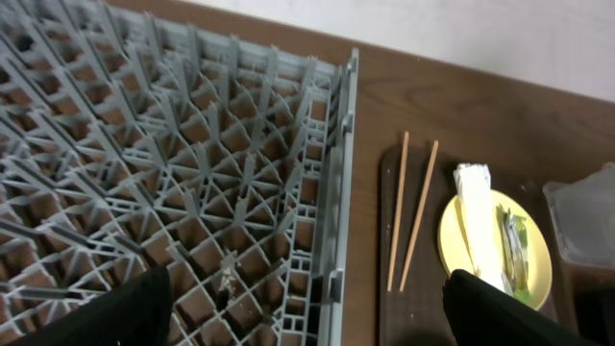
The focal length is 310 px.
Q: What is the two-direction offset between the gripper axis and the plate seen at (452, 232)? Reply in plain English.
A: Move the gripper 21.0 cm right and 20.8 cm down.
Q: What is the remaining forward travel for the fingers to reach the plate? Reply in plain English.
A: 30.5 cm more.
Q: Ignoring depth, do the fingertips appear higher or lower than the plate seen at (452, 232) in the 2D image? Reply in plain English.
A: The fingertips are lower in the 2D image.
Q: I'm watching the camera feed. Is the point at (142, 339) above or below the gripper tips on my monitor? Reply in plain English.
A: In the photo, the point at (142, 339) is below the gripper tips.
